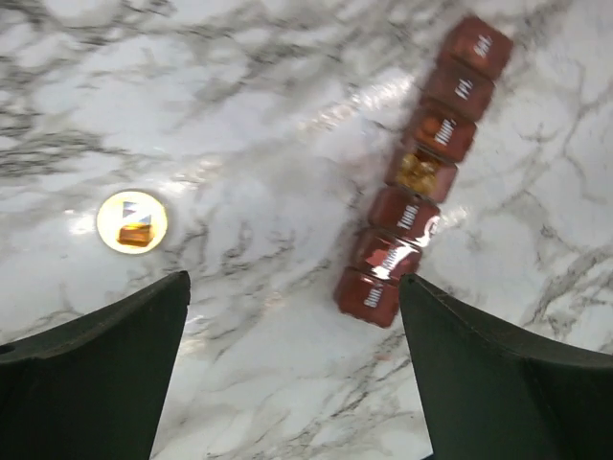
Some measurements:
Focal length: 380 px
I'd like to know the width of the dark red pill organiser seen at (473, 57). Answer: 41 mm
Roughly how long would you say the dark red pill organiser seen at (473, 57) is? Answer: 197 mm
